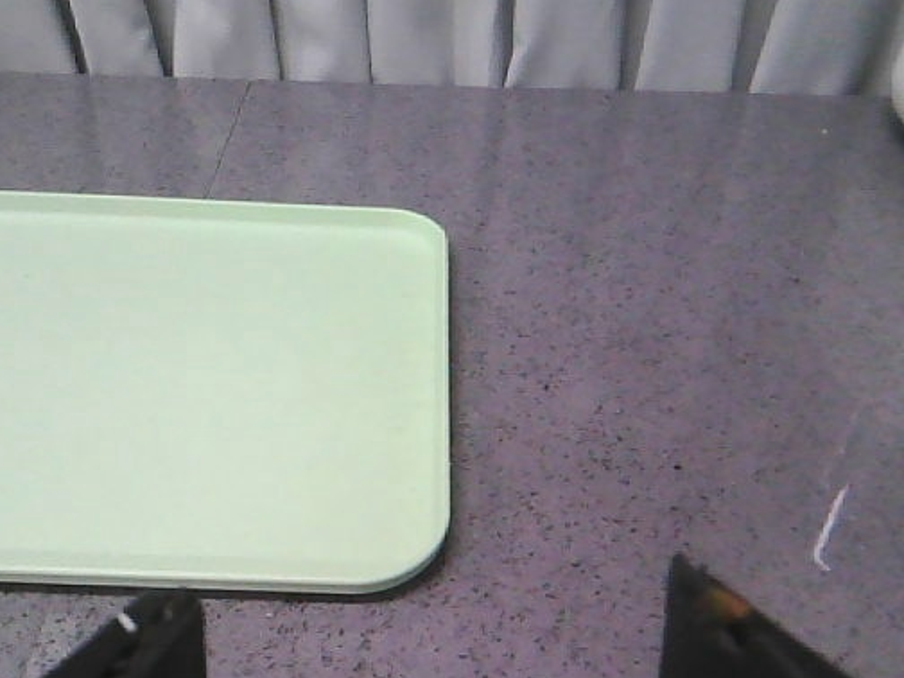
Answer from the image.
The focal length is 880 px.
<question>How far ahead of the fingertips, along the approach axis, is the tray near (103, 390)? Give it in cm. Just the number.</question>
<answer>26.3</answer>
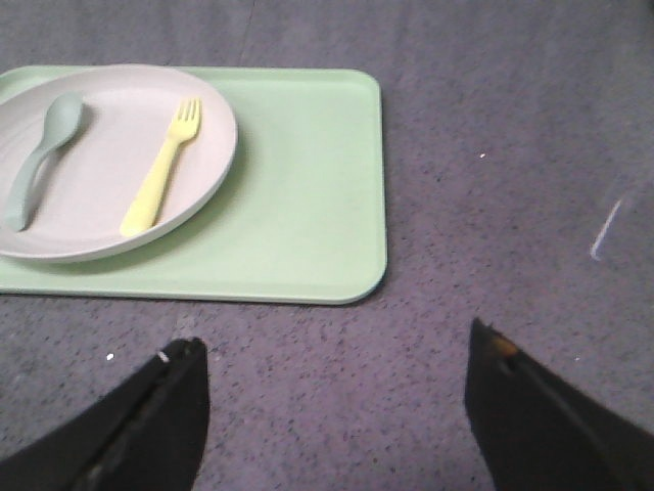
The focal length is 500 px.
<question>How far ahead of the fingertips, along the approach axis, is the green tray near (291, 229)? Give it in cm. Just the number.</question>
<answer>25.0</answer>
